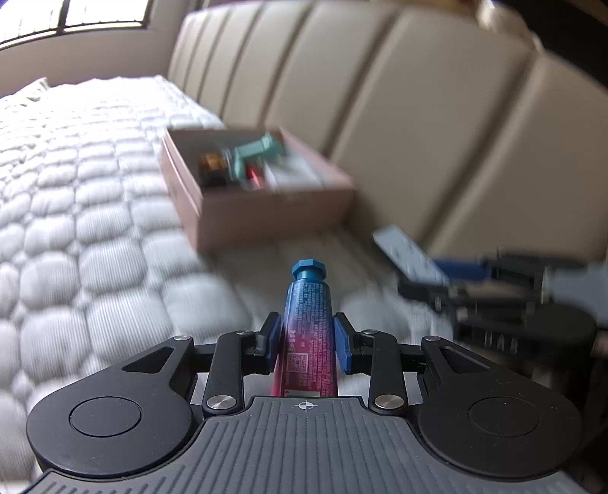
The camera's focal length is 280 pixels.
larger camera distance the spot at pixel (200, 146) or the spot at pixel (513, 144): spot at pixel (200, 146)
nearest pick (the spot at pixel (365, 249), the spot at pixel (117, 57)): spot at pixel (365, 249)
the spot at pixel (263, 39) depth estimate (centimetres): 46.9
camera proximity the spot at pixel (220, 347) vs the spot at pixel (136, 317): spot at pixel (220, 347)
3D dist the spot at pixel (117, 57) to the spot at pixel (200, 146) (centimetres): 190.0
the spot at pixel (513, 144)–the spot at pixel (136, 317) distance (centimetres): 37.4
